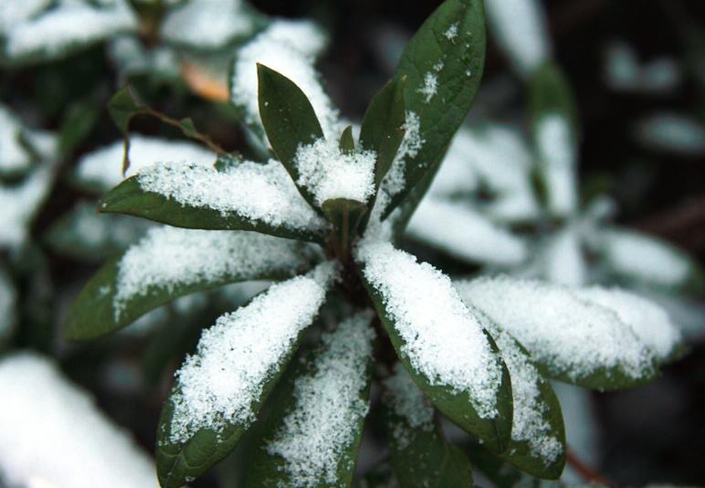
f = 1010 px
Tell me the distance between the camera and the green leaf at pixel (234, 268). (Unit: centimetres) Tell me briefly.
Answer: 24.6 cm, roughly.
